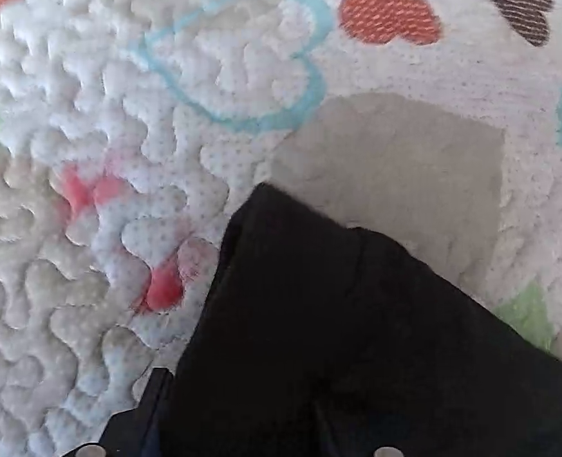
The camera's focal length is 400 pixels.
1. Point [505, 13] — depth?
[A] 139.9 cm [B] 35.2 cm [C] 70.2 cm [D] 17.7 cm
D
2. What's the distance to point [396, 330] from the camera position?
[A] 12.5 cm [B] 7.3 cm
A
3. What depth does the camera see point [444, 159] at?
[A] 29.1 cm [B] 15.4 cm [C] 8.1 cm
B
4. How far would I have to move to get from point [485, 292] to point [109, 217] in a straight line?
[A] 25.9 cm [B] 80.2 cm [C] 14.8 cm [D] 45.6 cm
C
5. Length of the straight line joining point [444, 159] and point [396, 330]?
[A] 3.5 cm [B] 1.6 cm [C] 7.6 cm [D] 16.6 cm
C
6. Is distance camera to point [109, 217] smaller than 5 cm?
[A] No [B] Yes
A
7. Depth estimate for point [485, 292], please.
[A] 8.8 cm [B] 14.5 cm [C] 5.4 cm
B
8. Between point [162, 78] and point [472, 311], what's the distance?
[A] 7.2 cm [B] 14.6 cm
B
